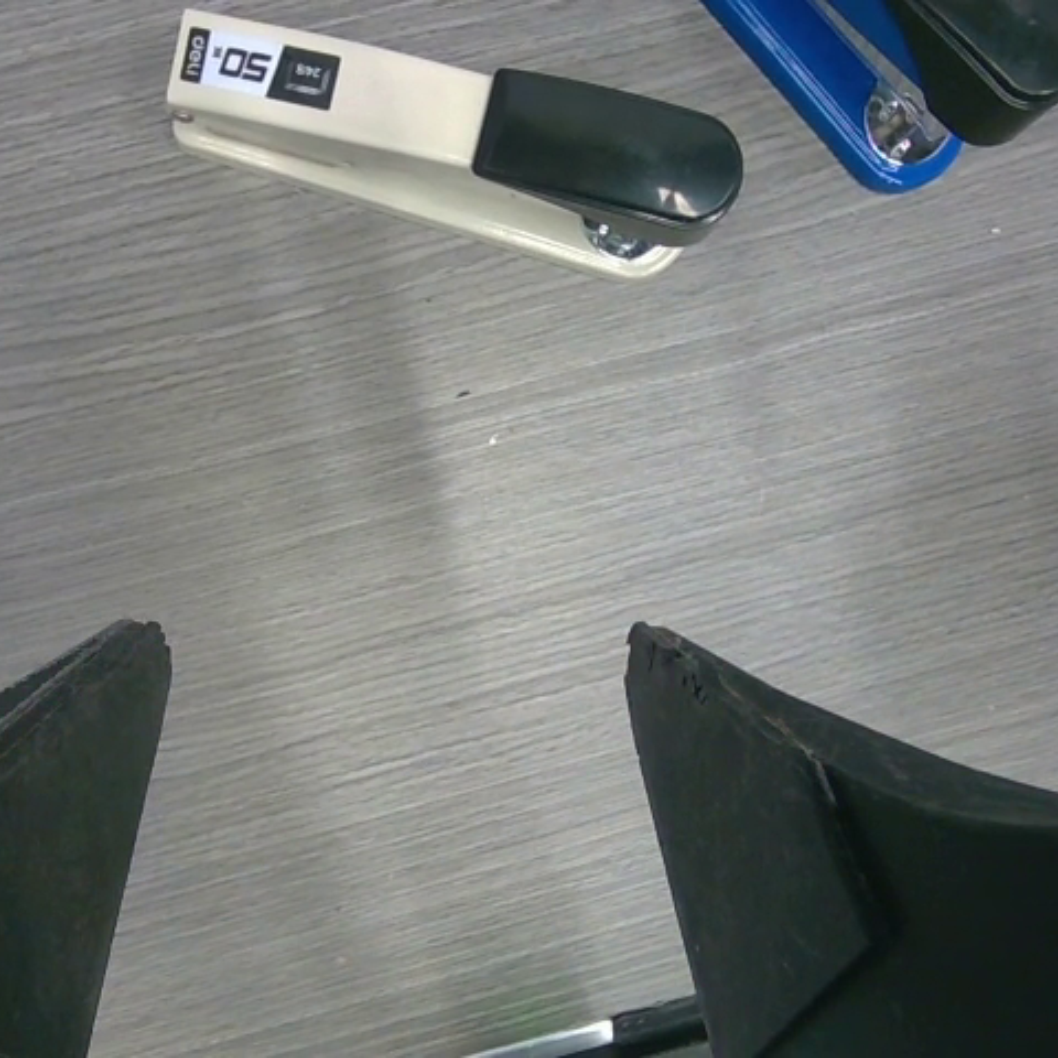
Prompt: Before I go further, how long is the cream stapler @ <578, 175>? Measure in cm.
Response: 14.0cm.

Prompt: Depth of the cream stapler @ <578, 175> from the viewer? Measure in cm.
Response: 20.5cm.

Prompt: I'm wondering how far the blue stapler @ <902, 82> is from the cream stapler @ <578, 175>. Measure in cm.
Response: 9.6cm.

